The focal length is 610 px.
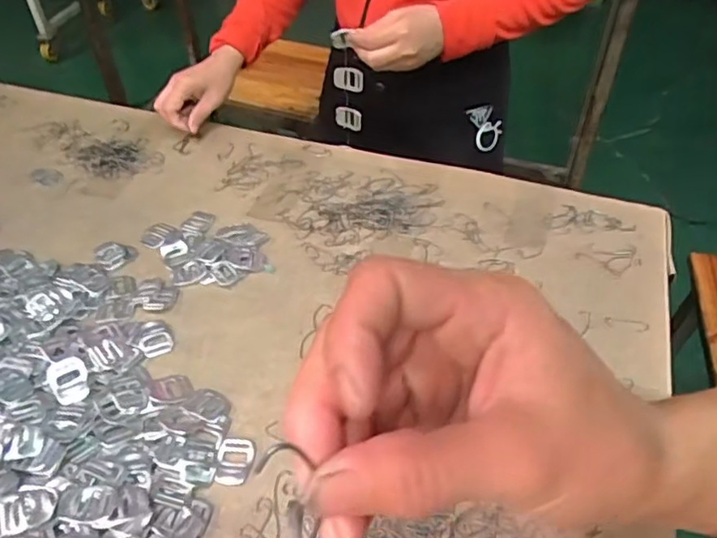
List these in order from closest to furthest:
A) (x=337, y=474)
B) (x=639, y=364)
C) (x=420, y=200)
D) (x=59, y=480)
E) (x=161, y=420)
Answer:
(x=337, y=474) → (x=59, y=480) → (x=161, y=420) → (x=639, y=364) → (x=420, y=200)

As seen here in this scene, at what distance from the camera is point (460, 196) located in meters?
0.763

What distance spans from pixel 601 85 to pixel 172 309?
985 millimetres

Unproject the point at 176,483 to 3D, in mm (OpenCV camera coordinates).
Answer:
(-145, 170, 489)

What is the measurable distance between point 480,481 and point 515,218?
0.615 meters

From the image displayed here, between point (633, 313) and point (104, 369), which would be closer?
point (104, 369)

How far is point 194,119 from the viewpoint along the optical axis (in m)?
0.819

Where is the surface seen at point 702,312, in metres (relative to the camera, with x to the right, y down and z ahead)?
(0.496, 0.062, 0.873)

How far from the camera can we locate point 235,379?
57.3 cm

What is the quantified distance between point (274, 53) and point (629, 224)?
93.4cm

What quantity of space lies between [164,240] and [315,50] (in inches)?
32.56

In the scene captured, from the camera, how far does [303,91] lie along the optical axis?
1254 millimetres

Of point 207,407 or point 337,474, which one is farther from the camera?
point 207,407

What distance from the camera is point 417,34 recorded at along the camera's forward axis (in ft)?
2.366

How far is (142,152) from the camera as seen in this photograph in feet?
2.648

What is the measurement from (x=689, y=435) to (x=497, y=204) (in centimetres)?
57.7

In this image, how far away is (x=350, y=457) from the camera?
151 millimetres

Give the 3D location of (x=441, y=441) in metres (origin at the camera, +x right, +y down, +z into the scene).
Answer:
(0.021, 0.044, 0.154)

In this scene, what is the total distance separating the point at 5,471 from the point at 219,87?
1.727ft

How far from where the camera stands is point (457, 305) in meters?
0.166

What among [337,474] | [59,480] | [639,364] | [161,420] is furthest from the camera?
[639,364]

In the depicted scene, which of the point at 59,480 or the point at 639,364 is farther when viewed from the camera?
the point at 639,364

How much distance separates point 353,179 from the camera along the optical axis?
30.67 inches
